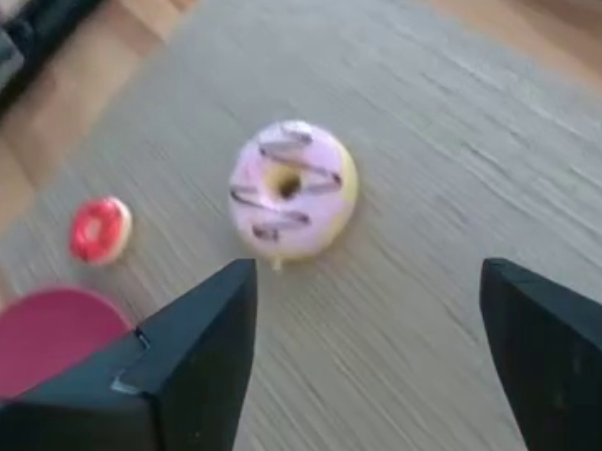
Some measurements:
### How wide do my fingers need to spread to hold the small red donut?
0.045 m.

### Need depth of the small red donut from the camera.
0.378 m.

